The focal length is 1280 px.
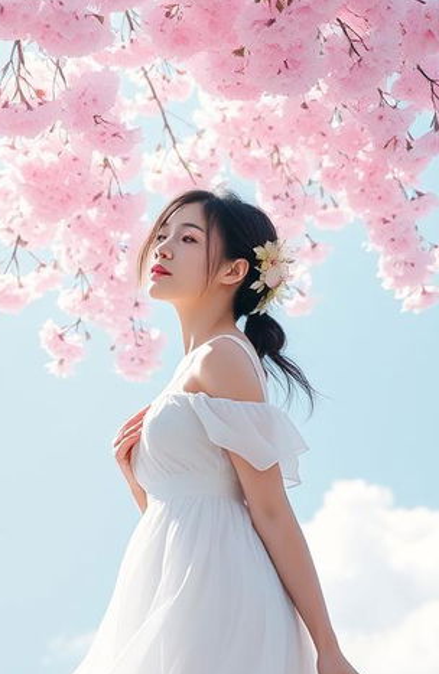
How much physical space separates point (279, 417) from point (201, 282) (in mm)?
598

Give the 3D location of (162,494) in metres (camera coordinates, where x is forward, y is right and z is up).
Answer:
(3.57, -0.16, -0.43)

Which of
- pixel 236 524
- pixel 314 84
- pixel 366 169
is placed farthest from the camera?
pixel 366 169

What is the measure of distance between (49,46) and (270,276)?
0.95m

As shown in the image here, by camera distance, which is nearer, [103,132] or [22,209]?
[103,132]

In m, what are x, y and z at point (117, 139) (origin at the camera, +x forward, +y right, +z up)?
(4.64, -0.37, 0.72)

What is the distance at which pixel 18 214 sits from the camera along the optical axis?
20.2ft

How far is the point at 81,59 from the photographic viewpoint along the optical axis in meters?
5.67

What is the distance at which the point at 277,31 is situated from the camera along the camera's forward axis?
3.93 m

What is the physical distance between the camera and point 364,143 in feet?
17.6

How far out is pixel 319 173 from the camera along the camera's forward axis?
577cm

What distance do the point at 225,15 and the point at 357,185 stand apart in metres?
1.72

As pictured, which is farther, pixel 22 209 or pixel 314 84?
pixel 22 209

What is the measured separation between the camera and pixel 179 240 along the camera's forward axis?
12.8 ft

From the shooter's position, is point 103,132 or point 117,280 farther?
point 117,280

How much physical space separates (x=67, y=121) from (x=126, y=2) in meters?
0.86

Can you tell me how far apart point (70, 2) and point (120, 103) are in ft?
7.62

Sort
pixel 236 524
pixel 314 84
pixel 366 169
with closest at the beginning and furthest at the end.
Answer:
pixel 236 524 → pixel 314 84 → pixel 366 169

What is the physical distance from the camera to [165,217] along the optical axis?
13.1 ft

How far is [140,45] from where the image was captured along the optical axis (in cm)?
578

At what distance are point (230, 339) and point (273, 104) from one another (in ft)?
8.14

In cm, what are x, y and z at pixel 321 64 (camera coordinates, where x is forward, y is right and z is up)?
(408, 33, 87)

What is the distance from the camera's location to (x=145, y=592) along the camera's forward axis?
349 centimetres
